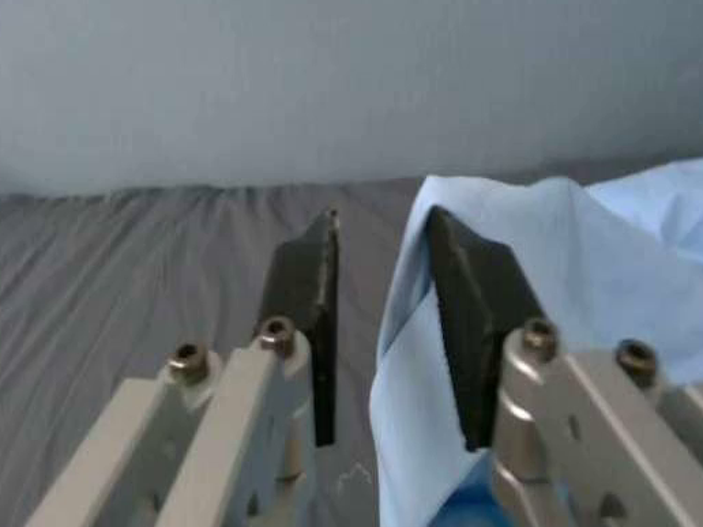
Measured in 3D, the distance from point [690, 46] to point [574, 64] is 3.5 in.
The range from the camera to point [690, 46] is 15.1 in.
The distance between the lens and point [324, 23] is 18.9 in.
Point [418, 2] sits 17.0 in from the camera.
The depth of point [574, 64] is 16.7 in.
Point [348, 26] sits 18.6 in from the camera.
